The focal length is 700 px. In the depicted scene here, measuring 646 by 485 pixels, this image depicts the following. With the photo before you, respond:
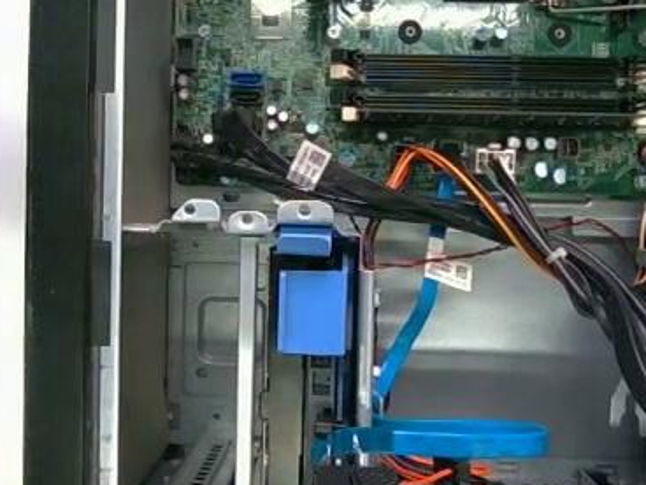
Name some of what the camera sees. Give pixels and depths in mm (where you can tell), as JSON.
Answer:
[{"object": "disk", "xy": [313, 310], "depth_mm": 218}, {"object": "blue data cable", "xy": [425, 438]}]

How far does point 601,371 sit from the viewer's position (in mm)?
374

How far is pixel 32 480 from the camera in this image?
0.675ft

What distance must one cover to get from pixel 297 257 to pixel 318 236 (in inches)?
0.41

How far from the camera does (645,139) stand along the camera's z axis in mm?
352

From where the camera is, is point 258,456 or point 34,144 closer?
point 34,144

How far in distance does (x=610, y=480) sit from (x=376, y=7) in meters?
0.274

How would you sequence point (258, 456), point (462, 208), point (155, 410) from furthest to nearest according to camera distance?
point (155, 410), point (462, 208), point (258, 456)

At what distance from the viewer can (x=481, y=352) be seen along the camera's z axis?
376mm

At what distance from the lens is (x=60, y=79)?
0.202 metres

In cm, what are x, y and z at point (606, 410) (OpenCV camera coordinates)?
(15.1, 8.9, 37.4)

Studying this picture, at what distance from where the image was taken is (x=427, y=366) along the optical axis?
37.7 cm

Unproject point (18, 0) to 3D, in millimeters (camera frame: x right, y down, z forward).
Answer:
(-169, -134, 379)

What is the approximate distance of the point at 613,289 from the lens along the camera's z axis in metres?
0.288

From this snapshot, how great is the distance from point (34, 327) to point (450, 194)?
7.46 inches

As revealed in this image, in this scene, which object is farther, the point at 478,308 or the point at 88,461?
the point at 478,308

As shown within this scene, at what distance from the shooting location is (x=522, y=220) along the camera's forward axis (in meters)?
0.303

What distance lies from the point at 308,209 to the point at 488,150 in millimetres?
147
